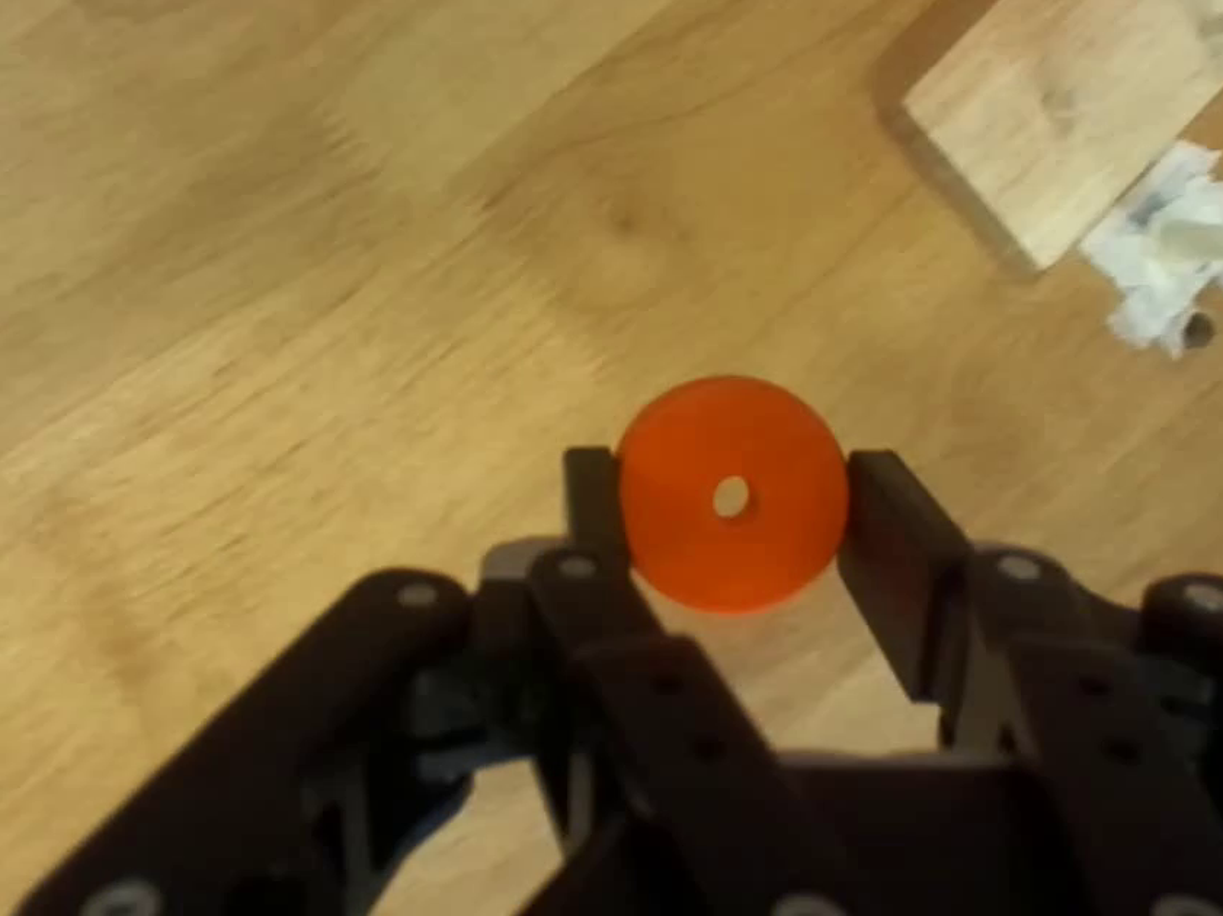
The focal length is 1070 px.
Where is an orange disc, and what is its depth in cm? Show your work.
Position in the image: (736, 477)
Edges: (729, 376), (737, 612)
Size in the image = sqrt((737 - 729)^2 + (612 - 376)^2) = 236 px
Physical size ≈ 3.6 cm
Distance = focal length * physical size / size in the image = 1070 * 3.6 / 236 = 16.3 cm
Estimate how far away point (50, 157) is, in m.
0.223
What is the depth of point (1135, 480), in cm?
27.0
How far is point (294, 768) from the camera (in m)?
0.092
